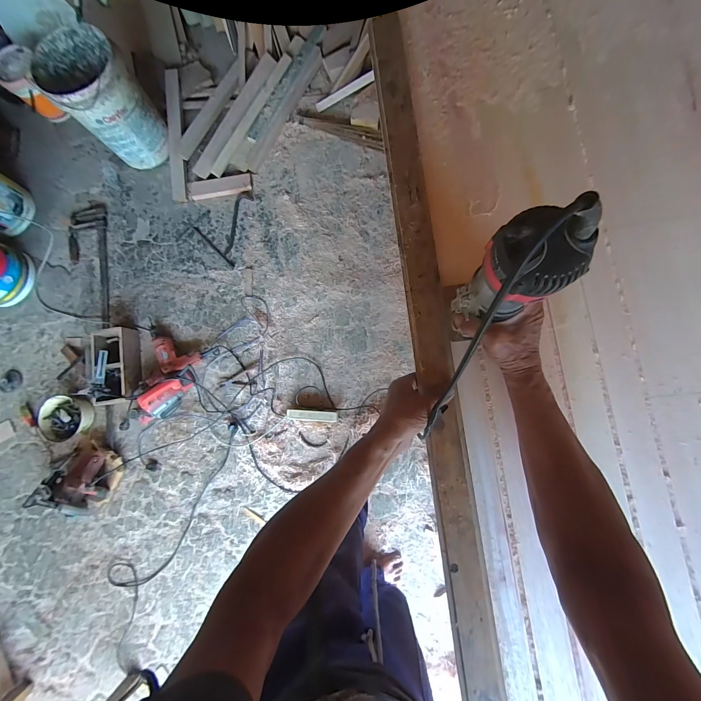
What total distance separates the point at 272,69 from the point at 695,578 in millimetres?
1999

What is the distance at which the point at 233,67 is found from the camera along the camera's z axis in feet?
4.644

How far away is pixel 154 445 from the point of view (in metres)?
1.219

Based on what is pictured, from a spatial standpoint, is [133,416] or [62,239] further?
[62,239]

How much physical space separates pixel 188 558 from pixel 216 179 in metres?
1.594

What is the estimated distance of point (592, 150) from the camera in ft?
1.543

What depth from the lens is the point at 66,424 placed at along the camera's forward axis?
1174mm

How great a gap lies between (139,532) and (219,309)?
938 millimetres

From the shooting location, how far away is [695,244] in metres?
0.432

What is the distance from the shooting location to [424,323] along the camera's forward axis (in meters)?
0.450

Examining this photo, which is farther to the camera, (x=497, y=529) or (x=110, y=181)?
(x=110, y=181)

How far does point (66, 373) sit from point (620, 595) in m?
1.776

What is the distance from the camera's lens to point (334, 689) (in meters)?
0.324

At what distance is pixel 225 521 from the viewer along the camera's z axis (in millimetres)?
1162

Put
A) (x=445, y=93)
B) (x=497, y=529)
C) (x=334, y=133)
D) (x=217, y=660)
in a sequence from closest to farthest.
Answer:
(x=217, y=660)
(x=497, y=529)
(x=445, y=93)
(x=334, y=133)

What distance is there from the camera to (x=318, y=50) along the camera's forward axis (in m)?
1.364

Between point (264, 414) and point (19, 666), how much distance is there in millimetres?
1261

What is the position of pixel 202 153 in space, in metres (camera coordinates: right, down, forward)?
(-0.679, -0.904, 1.356)

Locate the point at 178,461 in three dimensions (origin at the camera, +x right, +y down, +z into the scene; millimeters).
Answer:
(-705, 454, 1210)

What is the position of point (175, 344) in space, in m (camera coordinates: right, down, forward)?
(-0.738, -0.025, 1.246)

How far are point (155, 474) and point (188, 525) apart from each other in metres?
0.242

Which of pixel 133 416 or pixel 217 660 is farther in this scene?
pixel 133 416

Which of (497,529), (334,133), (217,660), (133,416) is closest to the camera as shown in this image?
(217,660)
